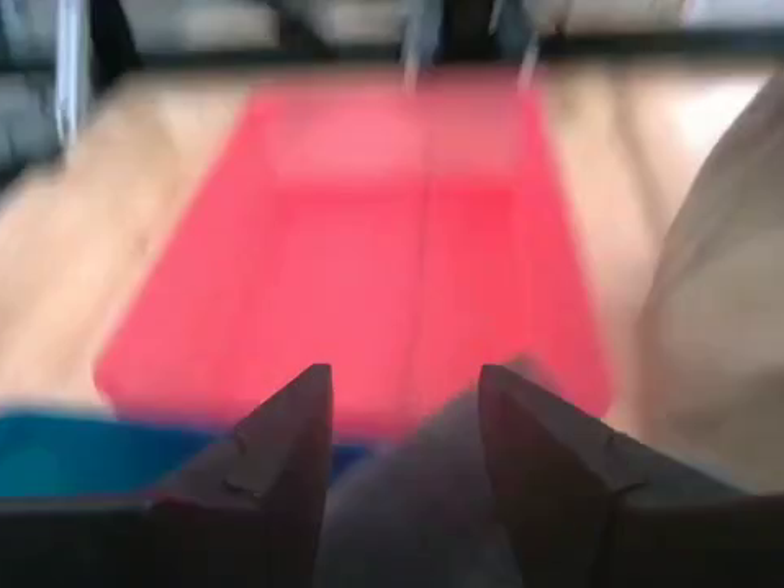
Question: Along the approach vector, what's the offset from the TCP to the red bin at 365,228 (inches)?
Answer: Roughly 10.2 inches.

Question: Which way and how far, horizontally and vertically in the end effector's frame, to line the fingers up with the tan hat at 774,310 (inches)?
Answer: 6.3 inches right, 1.0 inches down.

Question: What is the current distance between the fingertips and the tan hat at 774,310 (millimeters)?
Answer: Roughly 192 millimeters.

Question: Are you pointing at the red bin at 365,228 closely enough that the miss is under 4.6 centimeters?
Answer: Yes.

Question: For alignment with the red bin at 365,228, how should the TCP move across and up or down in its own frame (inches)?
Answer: 0.3 inches left, 1.1 inches down.

